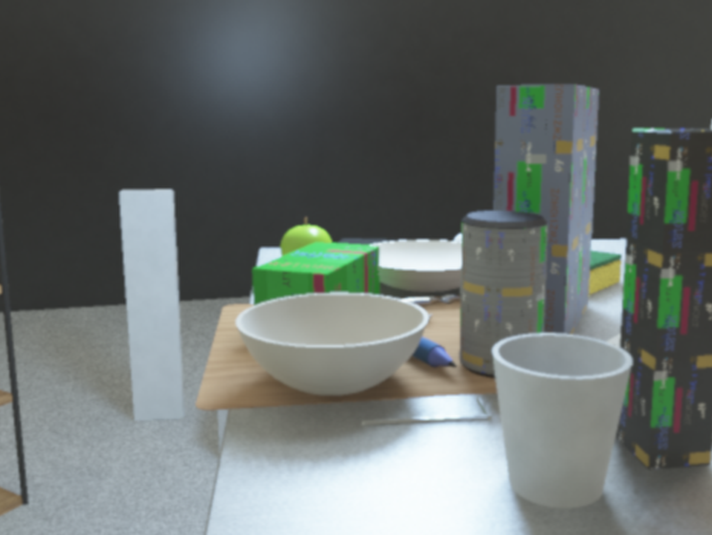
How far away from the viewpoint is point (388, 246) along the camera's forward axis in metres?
0.93

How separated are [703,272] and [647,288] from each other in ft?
0.10

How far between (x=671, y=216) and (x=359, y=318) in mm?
292

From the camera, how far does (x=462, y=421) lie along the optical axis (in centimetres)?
48.7

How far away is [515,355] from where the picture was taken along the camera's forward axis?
0.42m

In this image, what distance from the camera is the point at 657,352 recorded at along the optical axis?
1.318ft

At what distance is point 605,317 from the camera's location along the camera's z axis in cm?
72.0

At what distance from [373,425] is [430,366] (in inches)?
4.69

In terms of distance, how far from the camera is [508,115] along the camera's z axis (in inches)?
23.66

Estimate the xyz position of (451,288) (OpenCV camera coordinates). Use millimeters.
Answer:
(107, 23, 811)

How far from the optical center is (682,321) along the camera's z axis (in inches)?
15.72

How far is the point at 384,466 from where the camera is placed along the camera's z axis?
0.43 meters

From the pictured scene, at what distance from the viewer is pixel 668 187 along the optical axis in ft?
1.25

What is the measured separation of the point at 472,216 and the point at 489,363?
0.11 m

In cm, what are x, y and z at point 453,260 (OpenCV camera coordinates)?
(12.2, -0.9, 91.4)

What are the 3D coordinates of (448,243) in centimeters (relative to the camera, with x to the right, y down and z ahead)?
(11.8, -3.0, 92.9)
